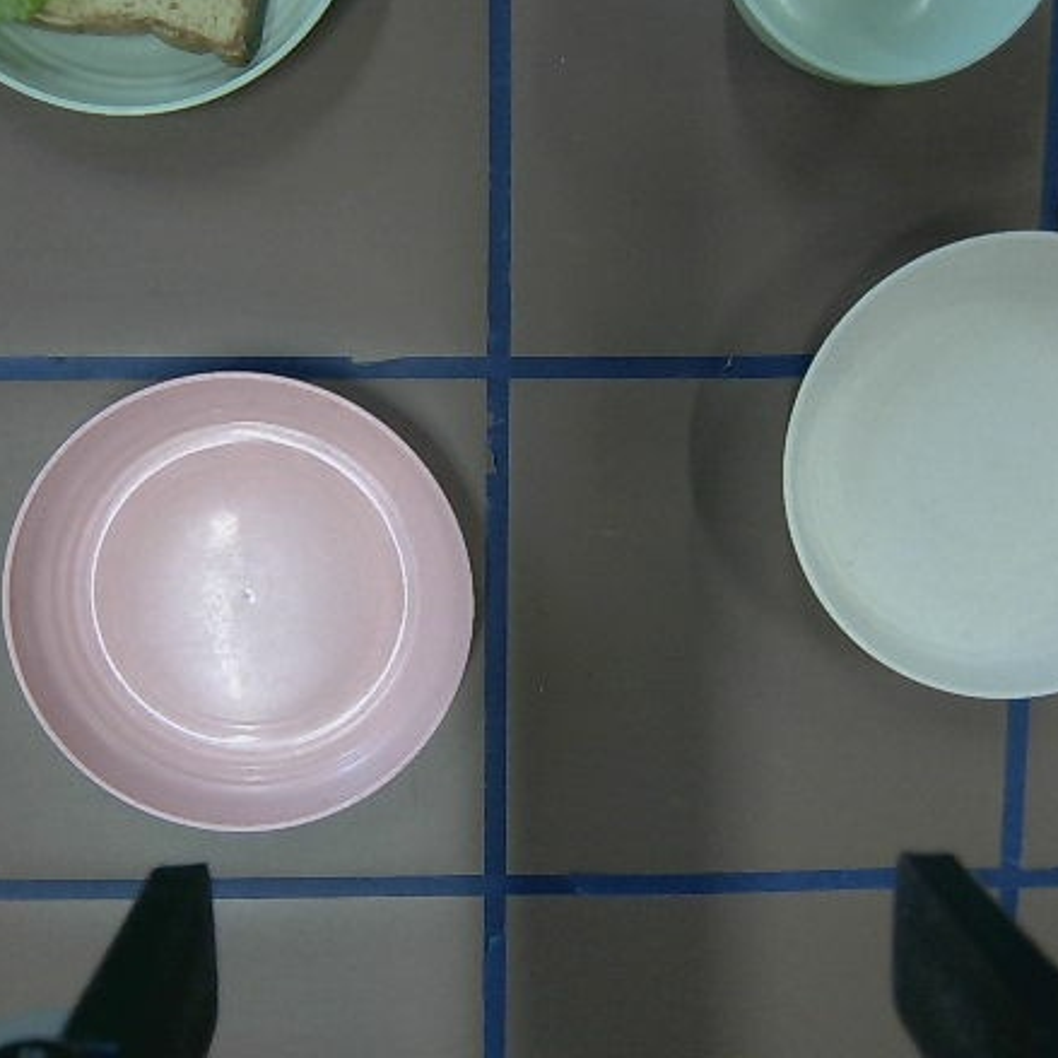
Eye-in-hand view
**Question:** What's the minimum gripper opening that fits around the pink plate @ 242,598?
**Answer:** 20cm.

